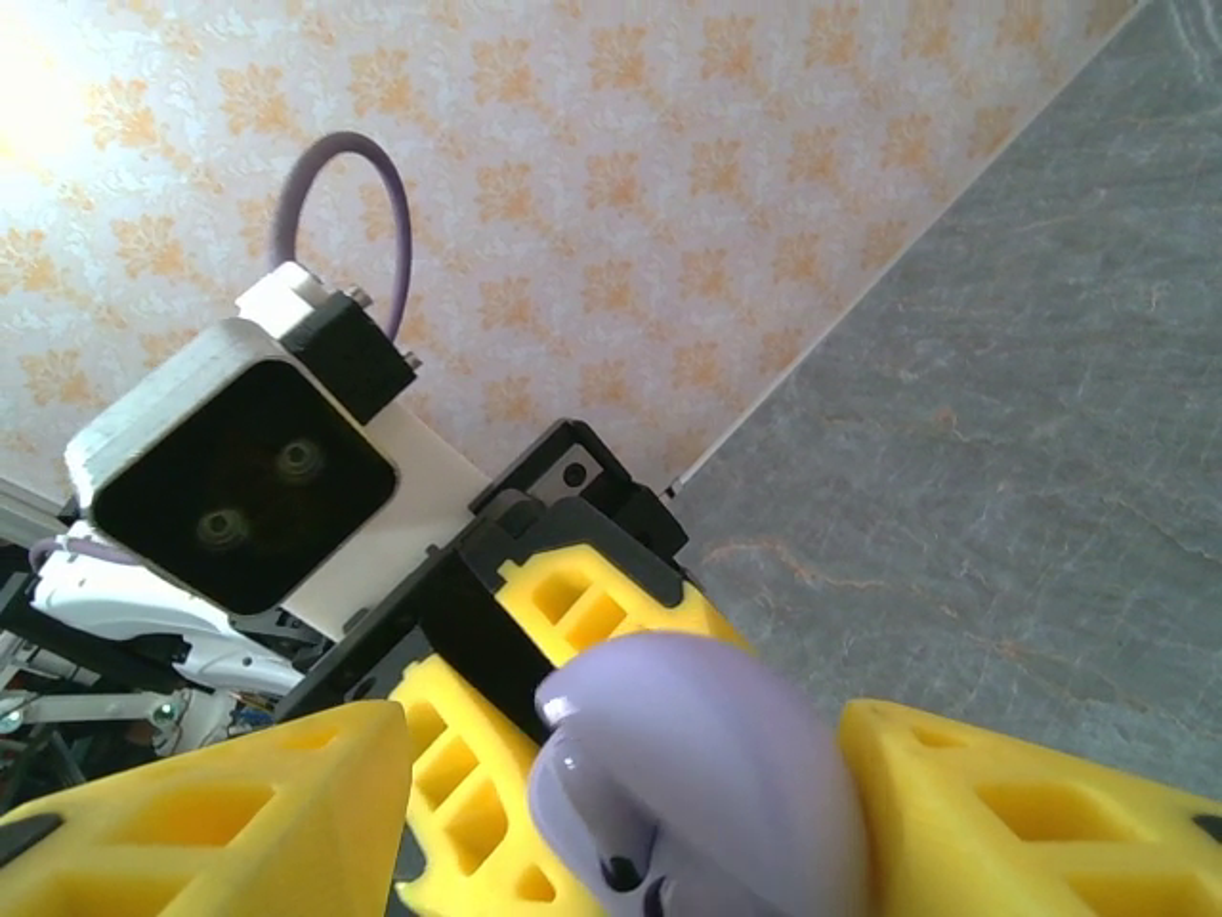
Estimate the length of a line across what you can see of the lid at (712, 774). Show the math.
Real size ≈ 3.9 cm
Opposite edges: (531, 774), (848, 774)
Size in the image = 848 − 531 = 317 px
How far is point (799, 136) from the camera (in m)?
0.670
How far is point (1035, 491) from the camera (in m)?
0.441
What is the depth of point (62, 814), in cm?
6.4
